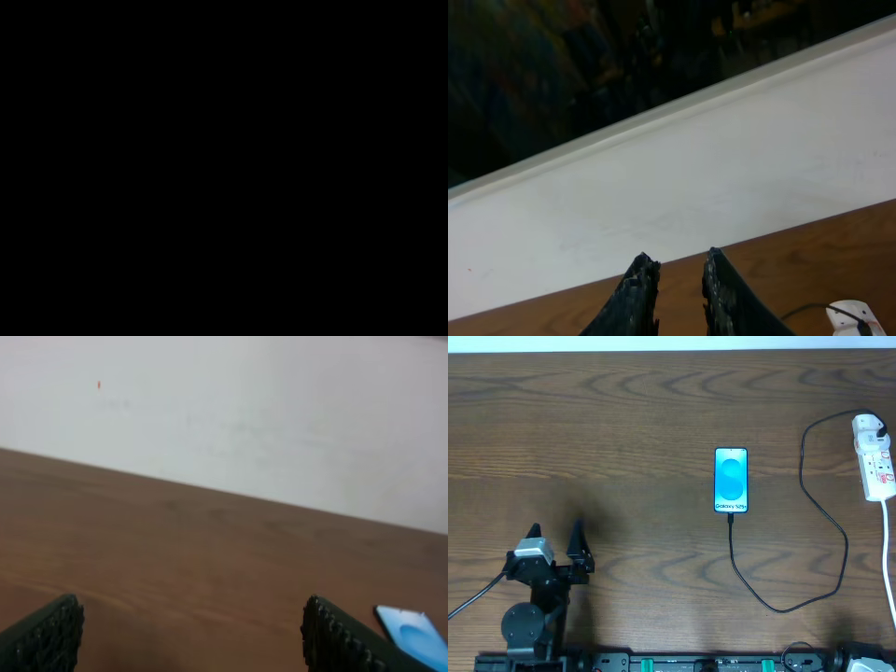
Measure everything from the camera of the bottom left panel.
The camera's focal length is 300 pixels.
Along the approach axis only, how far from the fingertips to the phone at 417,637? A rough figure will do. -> 8 in
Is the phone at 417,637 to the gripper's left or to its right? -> right
